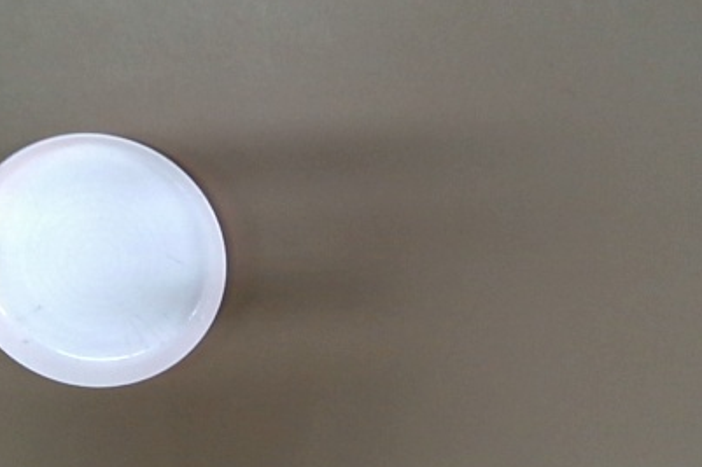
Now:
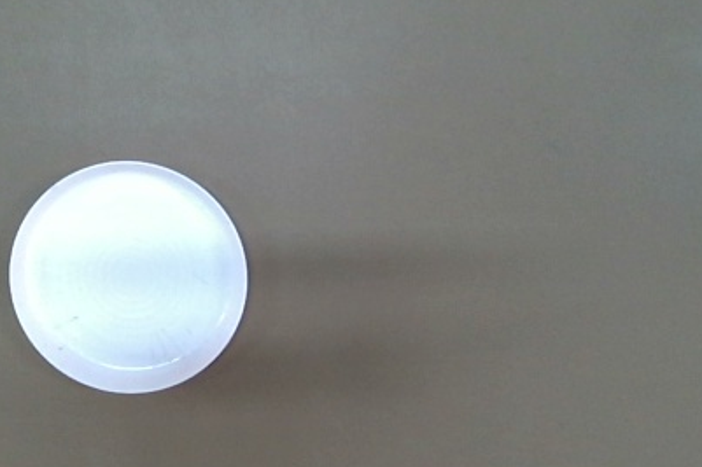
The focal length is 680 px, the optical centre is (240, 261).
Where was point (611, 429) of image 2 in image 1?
[626, 394]
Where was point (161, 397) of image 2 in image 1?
[142, 387]
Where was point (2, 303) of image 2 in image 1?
out of view
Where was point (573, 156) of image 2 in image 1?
[591, 100]
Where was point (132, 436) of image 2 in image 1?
[112, 428]
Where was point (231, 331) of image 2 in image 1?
[213, 313]
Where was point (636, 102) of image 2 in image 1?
[664, 34]
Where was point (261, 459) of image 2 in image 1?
[252, 444]
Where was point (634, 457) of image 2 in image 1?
[650, 421]
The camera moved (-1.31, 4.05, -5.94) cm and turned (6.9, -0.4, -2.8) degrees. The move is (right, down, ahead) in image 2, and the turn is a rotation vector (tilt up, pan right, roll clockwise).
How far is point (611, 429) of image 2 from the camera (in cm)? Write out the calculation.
Same point in image 1: (626, 394)
Lens distortion: small
Without the rotation = (626, 394) rotated by (-6.9, 0.4, 2.8) degrees = (636, 502)
Parallax in y = 502 - 429 = 73 px
Pixels from centre = 502 - 261 = 241 px
Depth = (focal length * move down - pixels from centre * move ahead) / parallax = (680 * 4.05 - 241 * (-5.94)) / 73 = (2754 - (-1431.54)) / 73 = 4185.54 / 73 = 57.3 cm
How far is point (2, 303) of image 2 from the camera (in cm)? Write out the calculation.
Same point in image 1: out of view, so can't triangulate
Depth by eye: about 54.9 cm
